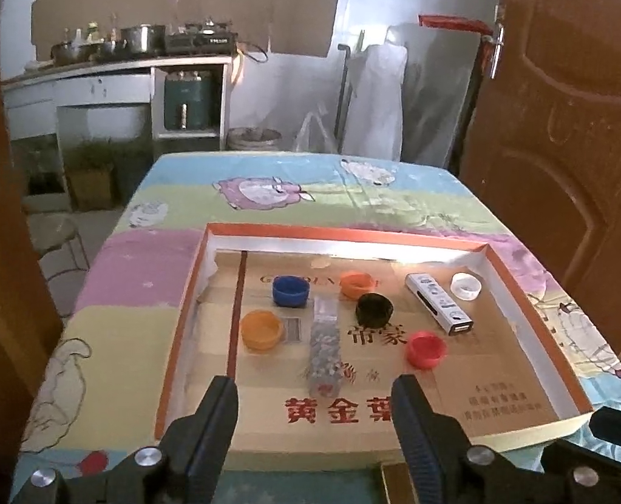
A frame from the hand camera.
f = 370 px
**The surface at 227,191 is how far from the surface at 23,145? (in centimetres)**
Approx. 173.6 cm.

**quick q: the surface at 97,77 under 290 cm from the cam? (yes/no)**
Yes.

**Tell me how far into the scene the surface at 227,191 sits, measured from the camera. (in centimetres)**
Approx. 48.8 cm.

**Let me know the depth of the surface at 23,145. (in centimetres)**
Approx. 144.5 cm.

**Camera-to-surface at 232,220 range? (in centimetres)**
Approx. 42.5 cm.

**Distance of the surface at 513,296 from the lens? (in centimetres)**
Approx. 32.6 cm.

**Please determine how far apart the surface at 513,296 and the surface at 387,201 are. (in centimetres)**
Approx. 23.7 cm.

